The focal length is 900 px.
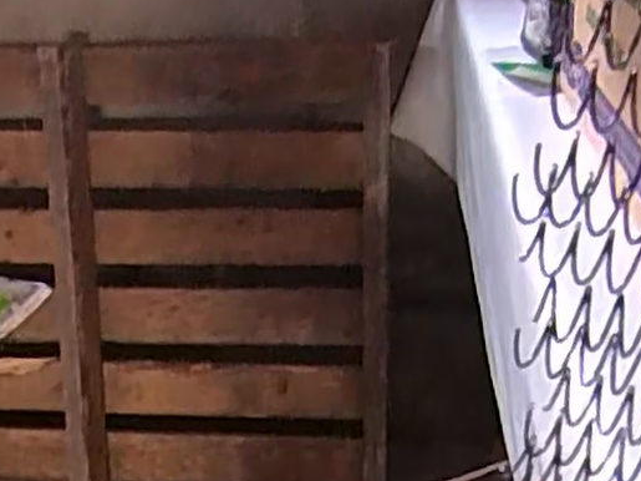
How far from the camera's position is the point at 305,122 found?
1339mm

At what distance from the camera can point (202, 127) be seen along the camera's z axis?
4.515ft

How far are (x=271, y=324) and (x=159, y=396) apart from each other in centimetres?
22.3

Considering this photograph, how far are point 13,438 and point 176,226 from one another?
45.2 cm

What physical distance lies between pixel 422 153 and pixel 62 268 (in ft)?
1.980

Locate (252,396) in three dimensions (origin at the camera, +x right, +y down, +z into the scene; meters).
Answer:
(-0.111, 0.254, 1.458)

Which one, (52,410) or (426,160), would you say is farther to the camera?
(52,410)

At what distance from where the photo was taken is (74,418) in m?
1.464

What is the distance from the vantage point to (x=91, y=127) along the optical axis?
1372 millimetres

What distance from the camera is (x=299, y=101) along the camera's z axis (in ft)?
4.349

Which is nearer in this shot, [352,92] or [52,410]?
[352,92]

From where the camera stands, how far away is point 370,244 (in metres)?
1.354

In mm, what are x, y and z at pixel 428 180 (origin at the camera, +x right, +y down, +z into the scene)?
(164, -91, 1366)

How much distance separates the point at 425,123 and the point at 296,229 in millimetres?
259

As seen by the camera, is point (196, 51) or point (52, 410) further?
point (52, 410)

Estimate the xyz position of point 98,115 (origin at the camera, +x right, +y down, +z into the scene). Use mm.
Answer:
(-338, -191, 1372)

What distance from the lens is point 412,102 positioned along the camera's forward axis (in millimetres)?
1288

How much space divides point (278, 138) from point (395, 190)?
0.197 meters

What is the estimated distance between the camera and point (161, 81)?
1.361 metres

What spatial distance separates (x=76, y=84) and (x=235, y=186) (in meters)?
0.284

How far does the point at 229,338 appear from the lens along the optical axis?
1457mm
